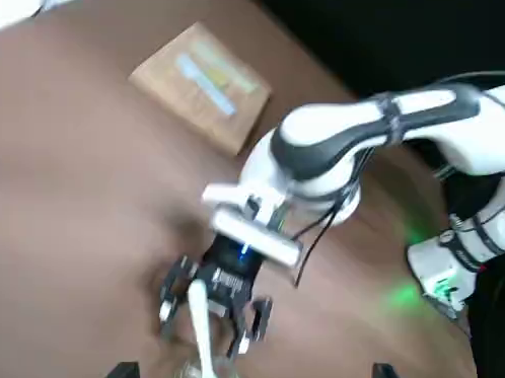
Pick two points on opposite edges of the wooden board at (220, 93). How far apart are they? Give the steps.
Actual span ≈ 23.4 cm
Endpoints: (160, 48), (255, 119)
Apparent span = √((255 - 160)² + (119 - 48)²) = 119 px
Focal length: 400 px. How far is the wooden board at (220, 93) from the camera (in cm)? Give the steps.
Depth = focal length × actual span / apparent span = 400 × 23.4 / 119 = 78.7 cm
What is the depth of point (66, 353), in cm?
42.0
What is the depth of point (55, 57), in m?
0.620
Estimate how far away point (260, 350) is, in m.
0.581
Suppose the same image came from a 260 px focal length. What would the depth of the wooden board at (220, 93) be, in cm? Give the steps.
Depth = focal length × actual span / apparent span = 260 × 23.4 / 119 = 51.1 cm
